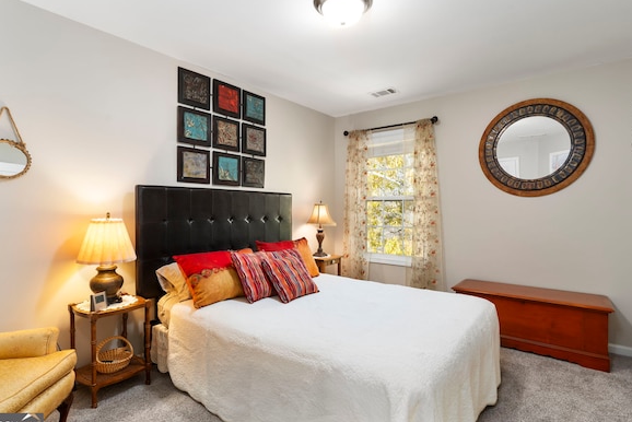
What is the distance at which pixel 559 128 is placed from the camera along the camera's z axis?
3.08m

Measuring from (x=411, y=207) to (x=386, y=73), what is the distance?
161 cm

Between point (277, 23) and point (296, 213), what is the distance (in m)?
2.24

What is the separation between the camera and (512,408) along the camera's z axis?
211 centimetres

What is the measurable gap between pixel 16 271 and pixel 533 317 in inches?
152

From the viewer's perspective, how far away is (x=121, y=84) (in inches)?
101

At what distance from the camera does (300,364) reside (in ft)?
5.50

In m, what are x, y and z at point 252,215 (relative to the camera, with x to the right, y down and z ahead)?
(-0.64, 0.05, 3.39)

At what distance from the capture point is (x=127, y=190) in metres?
2.62

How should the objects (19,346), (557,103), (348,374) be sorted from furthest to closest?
(557,103) → (19,346) → (348,374)

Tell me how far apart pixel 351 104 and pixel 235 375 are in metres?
3.27

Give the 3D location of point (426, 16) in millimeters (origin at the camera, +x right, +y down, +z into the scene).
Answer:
(749, -1308, 2194)

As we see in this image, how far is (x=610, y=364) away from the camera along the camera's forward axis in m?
2.65

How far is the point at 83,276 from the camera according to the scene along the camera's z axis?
243 cm

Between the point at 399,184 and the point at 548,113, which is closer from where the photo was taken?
the point at 548,113

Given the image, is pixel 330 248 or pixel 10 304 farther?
pixel 330 248

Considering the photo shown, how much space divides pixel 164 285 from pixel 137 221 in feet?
1.75

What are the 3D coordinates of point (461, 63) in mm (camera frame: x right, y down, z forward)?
(1311, -1319, 2923)

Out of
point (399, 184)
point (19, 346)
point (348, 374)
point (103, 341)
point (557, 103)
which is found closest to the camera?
point (348, 374)

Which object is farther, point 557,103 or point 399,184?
point 399,184

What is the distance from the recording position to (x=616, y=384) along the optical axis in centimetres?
238

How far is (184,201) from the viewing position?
281 centimetres

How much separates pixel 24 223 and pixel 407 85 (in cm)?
340
